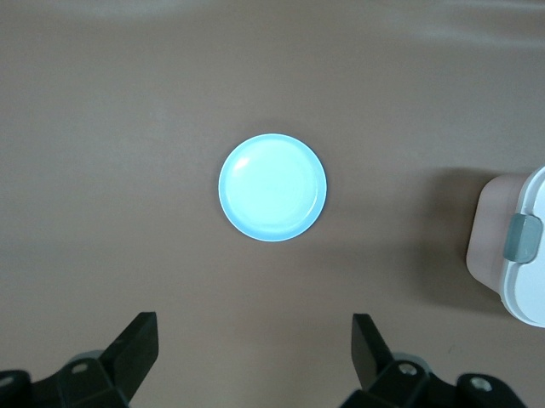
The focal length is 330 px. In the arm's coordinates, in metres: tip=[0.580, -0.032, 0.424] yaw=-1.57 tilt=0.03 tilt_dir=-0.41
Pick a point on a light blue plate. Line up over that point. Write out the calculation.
Light blue plate: at (273, 186)
Where the gripper would land: (267, 227)
Offset right in the picture ~ 0.013 m
Offset up in the picture ~ 0.072 m
Picture right, in the arm's axes = (cos(yaw), sin(yaw)) = (cos(-1.57), sin(-1.57)) = (0.001, -1.000)
Picture up, in the arm's axes = (-sin(yaw), cos(yaw)) = (1.000, 0.001)
Move = offset right * picture right + offset up * picture up = 0.013 * (0.001, -1.000) + 0.072 * (1.000, 0.001) = (0.072, -0.013) m
Target = tip + move = (0.580, -0.032) + (0.072, -0.013) = (0.652, -0.045) m
Distance to move = sqrt(0.072**2 + (-0.013)**2) = 0.073 m
Already lined up (within 0.02 m)? 0.073 >= 0.02, so no
